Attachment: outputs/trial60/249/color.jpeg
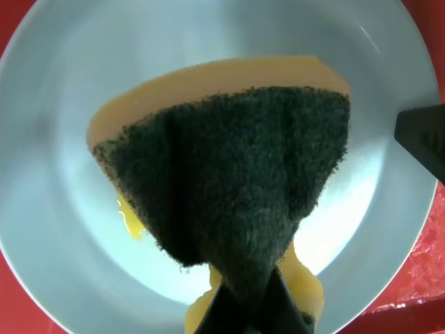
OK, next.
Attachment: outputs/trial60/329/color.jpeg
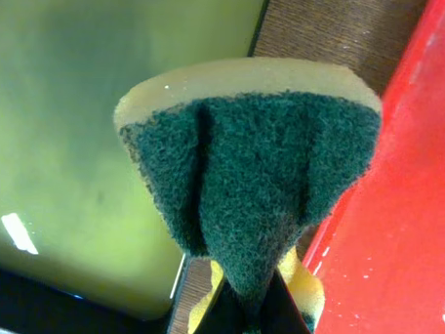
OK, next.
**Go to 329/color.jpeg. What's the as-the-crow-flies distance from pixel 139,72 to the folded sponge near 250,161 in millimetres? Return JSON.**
{"result_mm": 149}

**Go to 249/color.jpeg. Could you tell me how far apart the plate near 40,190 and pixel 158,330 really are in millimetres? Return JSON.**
{"result_mm": 85}

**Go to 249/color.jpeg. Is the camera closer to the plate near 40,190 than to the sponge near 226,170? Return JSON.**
{"result": false}

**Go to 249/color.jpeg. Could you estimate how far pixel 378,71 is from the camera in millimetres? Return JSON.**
{"result_mm": 147}

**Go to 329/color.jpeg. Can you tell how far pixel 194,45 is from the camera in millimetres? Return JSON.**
{"result_mm": 184}

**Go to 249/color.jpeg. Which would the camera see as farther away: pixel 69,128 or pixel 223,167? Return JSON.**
{"result": "pixel 69,128"}

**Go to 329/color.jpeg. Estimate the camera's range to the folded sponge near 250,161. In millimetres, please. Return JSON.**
{"result_mm": 64}

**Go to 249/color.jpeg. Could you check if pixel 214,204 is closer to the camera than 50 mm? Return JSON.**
{"result": false}

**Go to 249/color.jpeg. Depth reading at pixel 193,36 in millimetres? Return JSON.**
{"result_mm": 132}

